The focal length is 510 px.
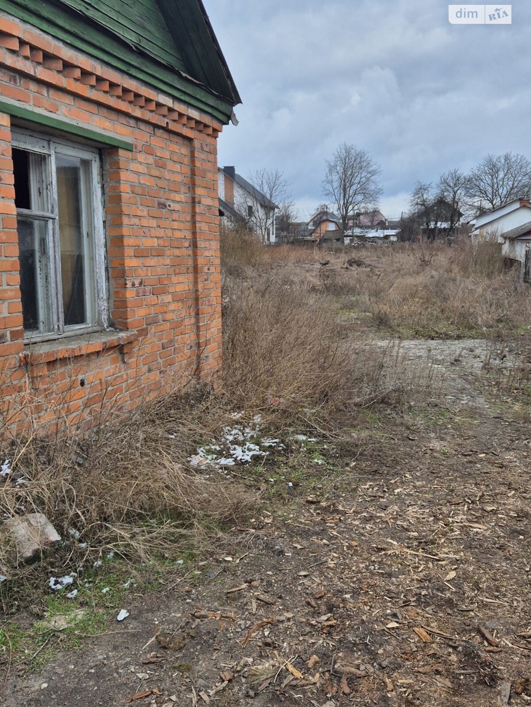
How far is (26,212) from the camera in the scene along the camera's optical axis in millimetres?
3617

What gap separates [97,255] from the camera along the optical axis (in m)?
4.33

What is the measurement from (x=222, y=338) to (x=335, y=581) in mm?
3954

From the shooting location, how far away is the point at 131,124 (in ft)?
14.4

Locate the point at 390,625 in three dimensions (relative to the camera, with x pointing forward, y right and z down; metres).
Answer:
(2.52, 0.61, 1.33)

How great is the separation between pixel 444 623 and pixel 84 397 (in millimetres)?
2870

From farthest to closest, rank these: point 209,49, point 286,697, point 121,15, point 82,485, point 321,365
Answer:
point 321,365, point 209,49, point 121,15, point 82,485, point 286,697

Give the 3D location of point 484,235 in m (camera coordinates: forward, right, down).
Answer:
(22.83, 9.72, -5.25)

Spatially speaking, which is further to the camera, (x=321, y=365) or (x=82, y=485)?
(x=321, y=365)

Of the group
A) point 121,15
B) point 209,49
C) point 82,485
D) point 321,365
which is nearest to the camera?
point 82,485

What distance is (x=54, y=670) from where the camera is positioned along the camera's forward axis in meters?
2.16

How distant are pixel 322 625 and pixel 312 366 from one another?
12.4 ft

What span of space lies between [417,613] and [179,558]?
52.2 inches

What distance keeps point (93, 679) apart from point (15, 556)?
2.56 ft

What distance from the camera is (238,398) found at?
17.7 ft

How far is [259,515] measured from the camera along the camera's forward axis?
3.57m

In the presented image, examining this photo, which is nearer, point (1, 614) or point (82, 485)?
point (1, 614)

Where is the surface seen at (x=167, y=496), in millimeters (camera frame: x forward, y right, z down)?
(3248, -618, 906)

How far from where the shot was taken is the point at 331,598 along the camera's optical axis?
2.73 m

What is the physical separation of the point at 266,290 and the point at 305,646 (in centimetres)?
770

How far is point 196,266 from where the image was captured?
5395mm

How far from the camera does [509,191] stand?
178 ft

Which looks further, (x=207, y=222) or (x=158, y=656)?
(x=207, y=222)
